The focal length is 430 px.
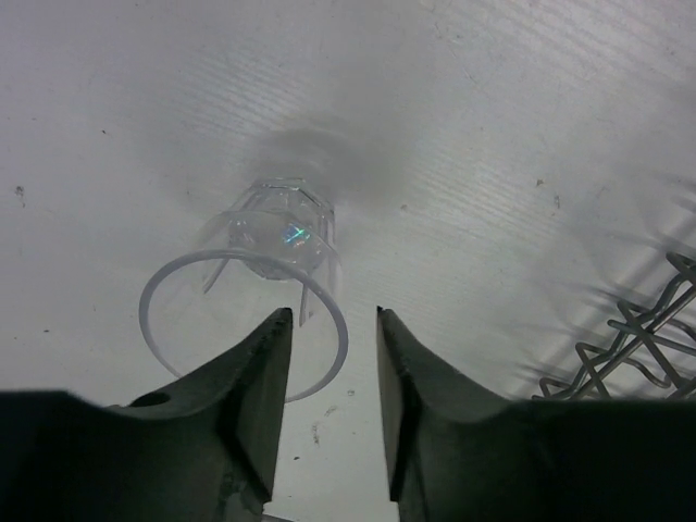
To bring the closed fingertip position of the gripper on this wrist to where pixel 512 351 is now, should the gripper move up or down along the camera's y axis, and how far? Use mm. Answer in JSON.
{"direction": "down", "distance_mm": 21}

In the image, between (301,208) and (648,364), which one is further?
(648,364)

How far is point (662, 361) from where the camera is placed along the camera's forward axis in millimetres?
213

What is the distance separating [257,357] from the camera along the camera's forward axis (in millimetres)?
99

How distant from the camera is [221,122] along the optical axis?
6.32 inches

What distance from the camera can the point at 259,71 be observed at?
0.491ft

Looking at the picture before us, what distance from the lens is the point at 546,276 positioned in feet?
0.634

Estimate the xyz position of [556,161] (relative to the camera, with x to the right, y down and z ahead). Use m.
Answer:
(0.078, -0.040, 0.163)

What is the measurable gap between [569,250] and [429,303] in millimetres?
67

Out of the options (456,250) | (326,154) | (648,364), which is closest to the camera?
(326,154)

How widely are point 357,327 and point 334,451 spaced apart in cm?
11.3

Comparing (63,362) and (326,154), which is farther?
(63,362)

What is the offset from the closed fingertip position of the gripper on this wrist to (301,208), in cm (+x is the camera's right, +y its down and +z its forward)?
(-1.4, -4.8, 3.2)

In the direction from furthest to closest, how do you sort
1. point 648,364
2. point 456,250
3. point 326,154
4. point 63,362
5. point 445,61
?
point 63,362, point 648,364, point 456,250, point 326,154, point 445,61

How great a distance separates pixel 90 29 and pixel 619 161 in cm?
19.8

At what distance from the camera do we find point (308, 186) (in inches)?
6.86

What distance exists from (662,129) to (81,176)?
229 mm

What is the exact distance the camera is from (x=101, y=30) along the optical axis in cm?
14.4

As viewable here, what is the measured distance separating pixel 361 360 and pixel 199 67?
0.158m

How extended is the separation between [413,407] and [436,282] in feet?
0.434

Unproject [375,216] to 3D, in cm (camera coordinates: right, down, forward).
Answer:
(0.9, -2.0, 18.0)

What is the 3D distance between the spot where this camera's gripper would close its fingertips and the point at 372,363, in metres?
0.091

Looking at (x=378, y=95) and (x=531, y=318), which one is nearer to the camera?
(x=378, y=95)

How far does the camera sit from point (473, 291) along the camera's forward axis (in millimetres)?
201

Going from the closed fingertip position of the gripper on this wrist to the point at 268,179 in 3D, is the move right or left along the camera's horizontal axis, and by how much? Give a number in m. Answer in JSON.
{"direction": "left", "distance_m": 0.027}

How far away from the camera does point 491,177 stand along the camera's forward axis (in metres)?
0.168

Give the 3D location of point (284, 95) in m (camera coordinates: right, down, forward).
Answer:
(-0.026, -0.062, 0.154)
